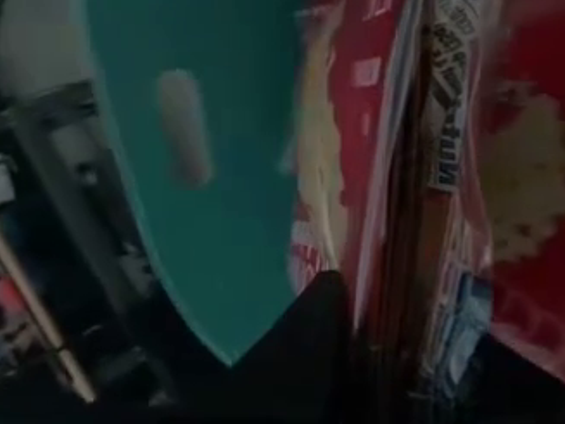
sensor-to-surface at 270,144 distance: 1 ft
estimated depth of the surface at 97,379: 8 ft
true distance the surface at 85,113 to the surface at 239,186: 9 ft
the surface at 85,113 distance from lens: 9 ft
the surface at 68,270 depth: 8 ft
